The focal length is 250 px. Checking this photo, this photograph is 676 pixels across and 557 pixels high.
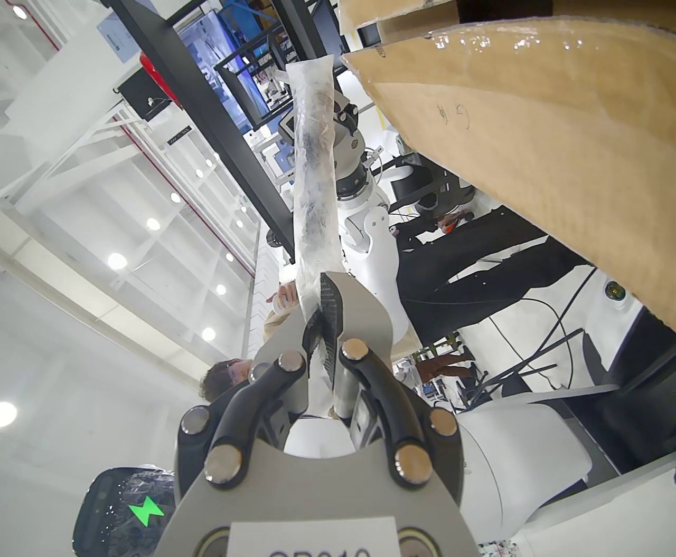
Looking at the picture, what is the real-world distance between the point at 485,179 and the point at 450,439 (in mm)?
173

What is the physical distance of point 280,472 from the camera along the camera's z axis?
6.2 centimetres

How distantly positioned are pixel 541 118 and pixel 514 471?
22.88 inches

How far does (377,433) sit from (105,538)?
55.6 cm

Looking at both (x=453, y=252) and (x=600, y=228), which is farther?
(x=453, y=252)

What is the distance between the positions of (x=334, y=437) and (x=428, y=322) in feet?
1.787

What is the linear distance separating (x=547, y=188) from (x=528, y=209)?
0.094 ft

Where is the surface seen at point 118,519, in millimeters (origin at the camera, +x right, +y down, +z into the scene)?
(-328, 367, 364)

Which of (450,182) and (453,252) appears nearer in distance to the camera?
(453,252)

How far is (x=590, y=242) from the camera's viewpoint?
0.118 metres

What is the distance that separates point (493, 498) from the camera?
42.0 centimetres

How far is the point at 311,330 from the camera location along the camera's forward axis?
0.374 ft

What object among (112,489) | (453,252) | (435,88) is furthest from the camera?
(453,252)

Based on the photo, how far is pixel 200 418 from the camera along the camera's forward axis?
0.238ft

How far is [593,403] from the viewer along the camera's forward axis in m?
0.504

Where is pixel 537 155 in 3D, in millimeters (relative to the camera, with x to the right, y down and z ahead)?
(99, -60, 115)

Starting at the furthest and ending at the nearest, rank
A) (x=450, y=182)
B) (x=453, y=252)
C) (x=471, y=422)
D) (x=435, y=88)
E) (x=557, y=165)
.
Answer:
1. (x=450, y=182)
2. (x=453, y=252)
3. (x=471, y=422)
4. (x=435, y=88)
5. (x=557, y=165)

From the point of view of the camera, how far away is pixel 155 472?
0.425 m

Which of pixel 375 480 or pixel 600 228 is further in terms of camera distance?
pixel 600 228

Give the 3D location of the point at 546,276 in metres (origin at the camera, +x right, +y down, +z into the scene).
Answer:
(0.731, -0.013, 0.836)

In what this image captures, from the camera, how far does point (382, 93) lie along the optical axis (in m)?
0.230

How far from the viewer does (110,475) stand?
1.321 ft

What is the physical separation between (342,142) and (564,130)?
27.3cm
